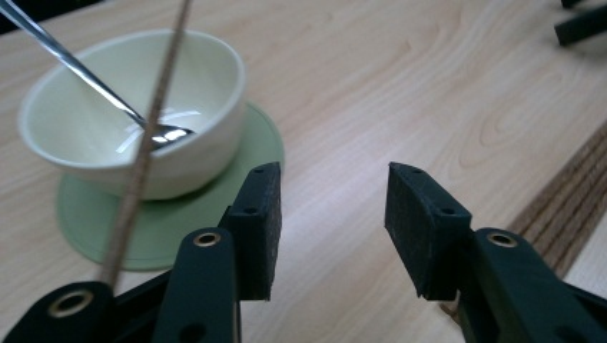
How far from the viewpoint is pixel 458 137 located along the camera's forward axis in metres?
0.238

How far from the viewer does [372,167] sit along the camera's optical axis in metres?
0.223

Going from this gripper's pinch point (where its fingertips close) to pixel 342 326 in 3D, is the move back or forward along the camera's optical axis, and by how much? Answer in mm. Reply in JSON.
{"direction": "forward", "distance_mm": 48}

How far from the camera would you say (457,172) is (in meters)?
0.219

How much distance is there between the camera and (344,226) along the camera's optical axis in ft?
0.643

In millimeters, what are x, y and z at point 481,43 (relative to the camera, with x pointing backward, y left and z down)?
(-314, -181, -131)

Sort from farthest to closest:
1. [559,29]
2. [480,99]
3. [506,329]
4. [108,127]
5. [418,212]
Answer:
[559,29] → [480,99] → [108,127] → [418,212] → [506,329]

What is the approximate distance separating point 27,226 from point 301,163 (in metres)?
0.187

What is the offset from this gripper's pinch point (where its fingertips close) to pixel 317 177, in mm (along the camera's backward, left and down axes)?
(-106, 0, -3)

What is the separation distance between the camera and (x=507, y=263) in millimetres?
60

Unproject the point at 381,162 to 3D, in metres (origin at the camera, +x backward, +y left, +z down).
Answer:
(-0.226, -0.056, -0.007)

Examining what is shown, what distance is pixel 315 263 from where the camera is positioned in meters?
0.182

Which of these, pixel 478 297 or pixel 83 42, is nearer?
pixel 478 297

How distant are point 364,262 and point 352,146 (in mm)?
91

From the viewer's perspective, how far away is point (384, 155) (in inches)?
9.06

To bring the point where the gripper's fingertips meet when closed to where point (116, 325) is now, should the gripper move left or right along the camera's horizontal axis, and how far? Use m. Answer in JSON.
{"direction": "left", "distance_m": 0.045}

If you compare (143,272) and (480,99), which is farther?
(480,99)

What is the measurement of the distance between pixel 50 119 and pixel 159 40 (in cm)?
8.4

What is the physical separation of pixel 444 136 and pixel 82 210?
26.3 cm

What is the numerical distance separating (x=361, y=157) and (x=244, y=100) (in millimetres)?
95

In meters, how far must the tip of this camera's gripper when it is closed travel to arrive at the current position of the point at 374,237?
0.091

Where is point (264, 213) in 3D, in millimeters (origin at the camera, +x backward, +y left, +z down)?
(-76, 10, 10)

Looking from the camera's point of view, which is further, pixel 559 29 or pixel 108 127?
pixel 559 29

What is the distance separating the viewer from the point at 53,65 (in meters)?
0.317

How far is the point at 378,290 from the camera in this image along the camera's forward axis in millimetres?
172

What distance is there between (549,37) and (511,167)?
0.647 feet

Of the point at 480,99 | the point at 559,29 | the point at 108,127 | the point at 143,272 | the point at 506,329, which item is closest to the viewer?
the point at 506,329
